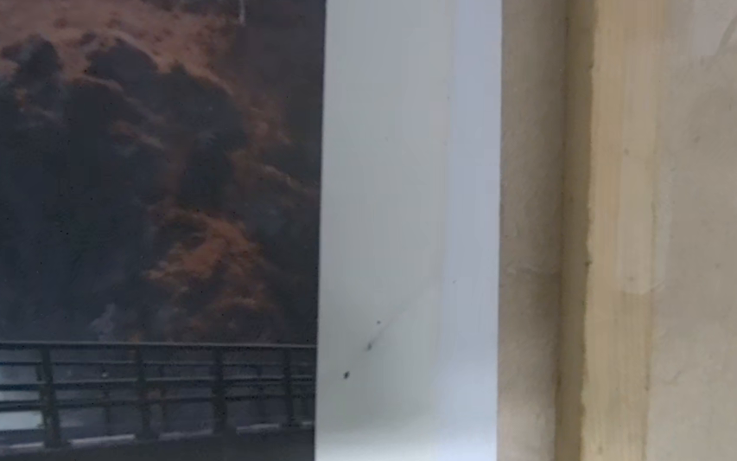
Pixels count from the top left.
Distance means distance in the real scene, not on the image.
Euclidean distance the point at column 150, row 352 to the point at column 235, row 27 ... 6.5cm
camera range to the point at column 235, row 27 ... 12.7cm
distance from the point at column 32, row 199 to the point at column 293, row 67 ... 5.8cm
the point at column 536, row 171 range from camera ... 12.6cm
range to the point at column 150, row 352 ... 13.2cm
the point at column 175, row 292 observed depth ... 13.1cm
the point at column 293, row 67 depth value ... 12.6cm
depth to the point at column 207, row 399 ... 13.1cm
